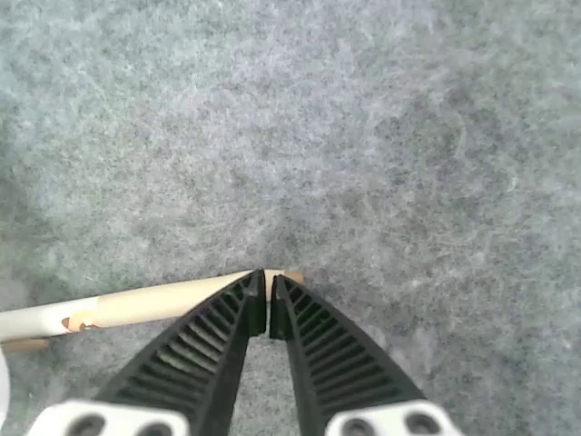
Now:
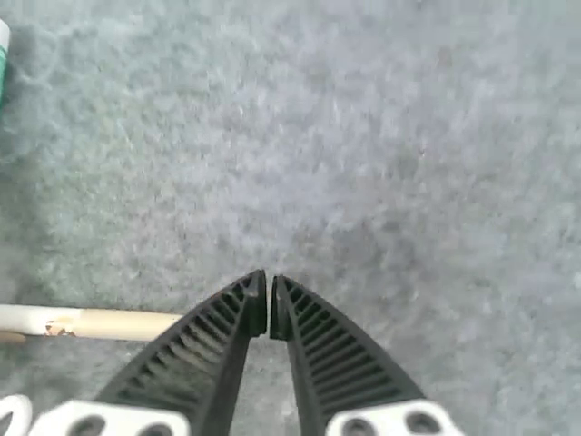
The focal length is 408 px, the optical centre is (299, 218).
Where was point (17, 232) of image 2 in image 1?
[12, 227]
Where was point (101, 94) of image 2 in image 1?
[53, 40]
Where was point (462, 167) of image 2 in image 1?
out of view
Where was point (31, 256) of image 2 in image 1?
[30, 251]
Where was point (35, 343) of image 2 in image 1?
[63, 343]
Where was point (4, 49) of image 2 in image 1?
out of view
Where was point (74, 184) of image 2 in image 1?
[56, 157]
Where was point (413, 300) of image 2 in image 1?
[506, 190]
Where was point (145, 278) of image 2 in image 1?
[161, 244]
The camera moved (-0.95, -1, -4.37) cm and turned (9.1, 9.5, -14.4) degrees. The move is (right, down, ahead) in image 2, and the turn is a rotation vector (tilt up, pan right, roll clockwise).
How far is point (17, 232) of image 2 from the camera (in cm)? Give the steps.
In image 1: (12, 227)
Lens distortion: small
Corrected for the turn = (12, 227) rotated by (-9.1, -9.5, 14.4) degrees = (-104, 206)
Shift in x = -104 - 17 = -121 px
Pixels from centre = -104 - 299 = -403 px
Depth = (focal length * move right - pixels from centre * move ahead) / shift = (408 * (-0.95) - (-403) * (-4.37)) / (-121) = (-387.6 - 1761.11) / (-121) = -2148.71 / (-121) = 17.8 cm
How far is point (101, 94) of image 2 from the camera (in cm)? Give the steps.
In image 1: (53, 40)
Lens distortion: small
Corrected for the turn = (53, 40) rotated by (-9.1, -9.5, 14.4) degrees = (21, 33)
Shift in x = 21 - 101 = -80 px
Pixels from centre = 21 - 299 = -278 px
Depth = (focal length * move right - pixels from centre * move ahead) / shift = (408 * (-0.95) - (-278) * (-4.37)) / (-80) = (-387.6 - 1214.86) / (-80) = -1602.46 / (-80) = 20.0 cm
